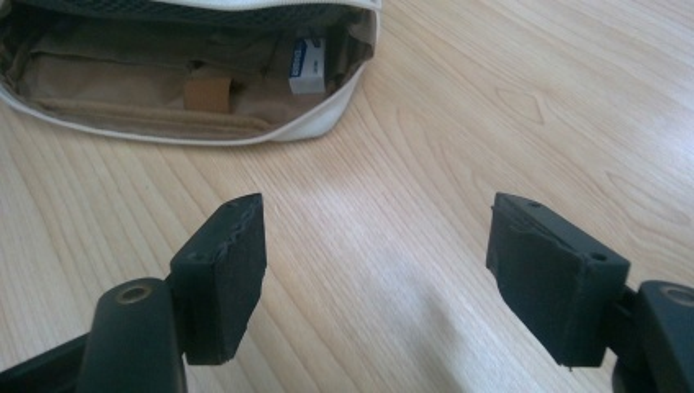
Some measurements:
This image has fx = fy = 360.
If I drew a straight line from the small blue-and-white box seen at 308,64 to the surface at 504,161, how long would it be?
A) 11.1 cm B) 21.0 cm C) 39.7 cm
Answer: A
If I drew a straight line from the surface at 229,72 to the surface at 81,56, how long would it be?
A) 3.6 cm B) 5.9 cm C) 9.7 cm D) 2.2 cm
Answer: C
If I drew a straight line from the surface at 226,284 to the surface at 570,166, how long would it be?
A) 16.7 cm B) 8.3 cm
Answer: A
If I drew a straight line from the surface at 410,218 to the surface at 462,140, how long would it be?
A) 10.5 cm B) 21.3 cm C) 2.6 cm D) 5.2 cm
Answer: D
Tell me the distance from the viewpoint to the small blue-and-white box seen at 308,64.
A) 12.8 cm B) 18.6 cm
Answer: B
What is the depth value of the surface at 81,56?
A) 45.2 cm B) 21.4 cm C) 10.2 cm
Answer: B
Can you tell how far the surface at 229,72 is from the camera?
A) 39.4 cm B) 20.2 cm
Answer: B
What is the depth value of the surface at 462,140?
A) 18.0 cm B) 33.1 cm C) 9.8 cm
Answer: A
